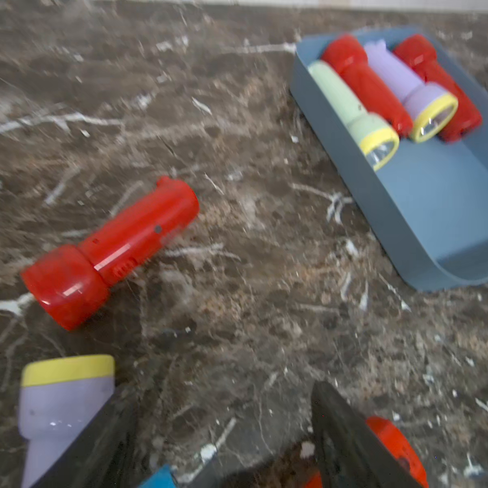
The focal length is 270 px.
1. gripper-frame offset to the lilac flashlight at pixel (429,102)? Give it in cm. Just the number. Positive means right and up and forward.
19.9, 8.2, 23.2
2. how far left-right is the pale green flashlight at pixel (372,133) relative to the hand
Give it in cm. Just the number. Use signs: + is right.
12.8
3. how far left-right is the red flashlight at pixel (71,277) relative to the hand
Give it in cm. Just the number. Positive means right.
-9.0
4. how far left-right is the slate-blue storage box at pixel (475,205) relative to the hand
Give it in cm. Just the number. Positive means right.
25.2
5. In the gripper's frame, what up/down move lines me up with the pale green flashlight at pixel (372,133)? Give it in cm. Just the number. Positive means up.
6.1
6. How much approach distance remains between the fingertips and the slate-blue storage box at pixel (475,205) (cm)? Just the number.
19.8
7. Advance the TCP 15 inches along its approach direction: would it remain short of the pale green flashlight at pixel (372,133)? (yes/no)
No
